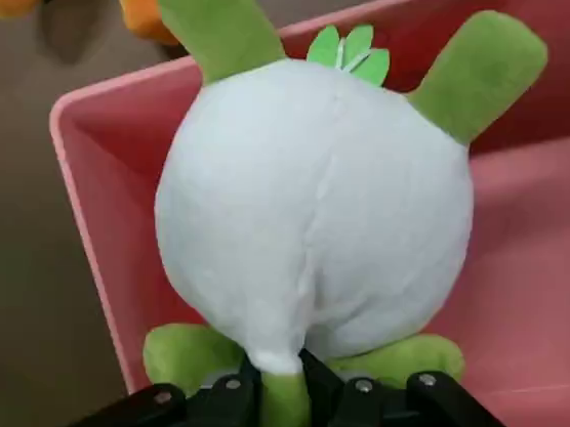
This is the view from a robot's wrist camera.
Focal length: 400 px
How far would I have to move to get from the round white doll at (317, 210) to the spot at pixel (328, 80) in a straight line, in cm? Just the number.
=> 4.6
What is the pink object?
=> It is a pink plastic bin or tub.
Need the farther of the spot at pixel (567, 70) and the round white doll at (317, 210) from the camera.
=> spot at pixel (567, 70)
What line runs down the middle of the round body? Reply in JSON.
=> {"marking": "seam"}
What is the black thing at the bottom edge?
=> It is the gripper, with visible metal screws.
